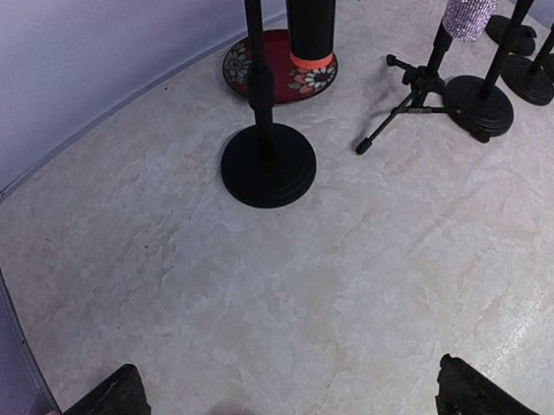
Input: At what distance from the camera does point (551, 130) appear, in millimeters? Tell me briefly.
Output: In camera coordinates, point (551, 130) has a depth of 422 mm.
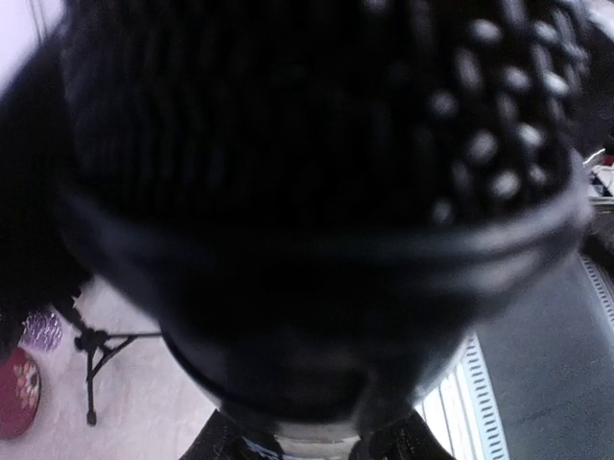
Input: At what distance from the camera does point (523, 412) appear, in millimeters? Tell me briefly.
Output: In camera coordinates, point (523, 412) has a depth of 376 mm.
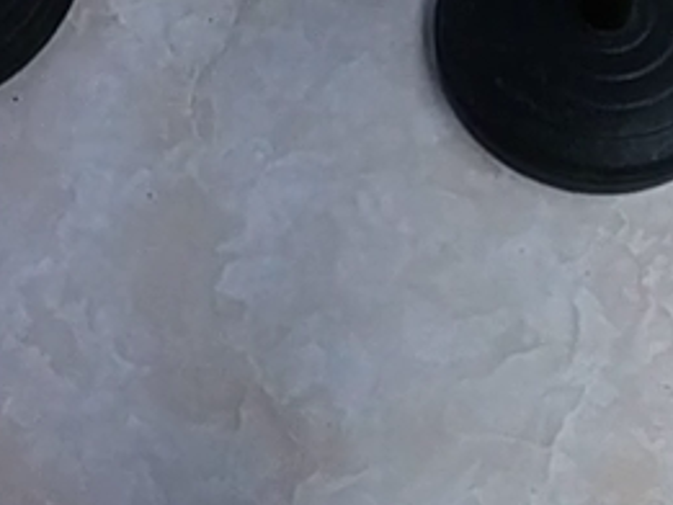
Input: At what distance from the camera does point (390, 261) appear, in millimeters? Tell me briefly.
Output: In camera coordinates, point (390, 261) has a depth of 292 mm.
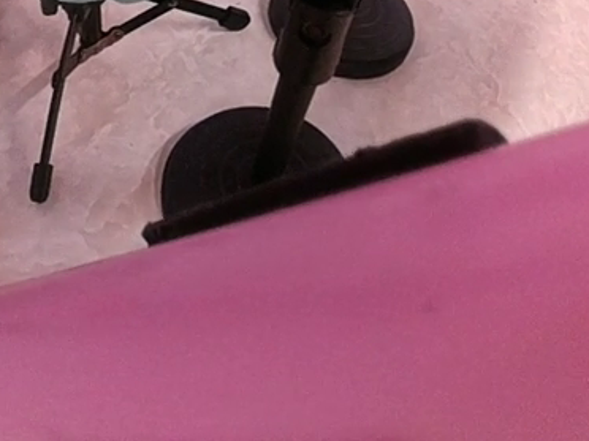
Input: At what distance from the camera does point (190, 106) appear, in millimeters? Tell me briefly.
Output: In camera coordinates, point (190, 106) has a depth of 343 mm.
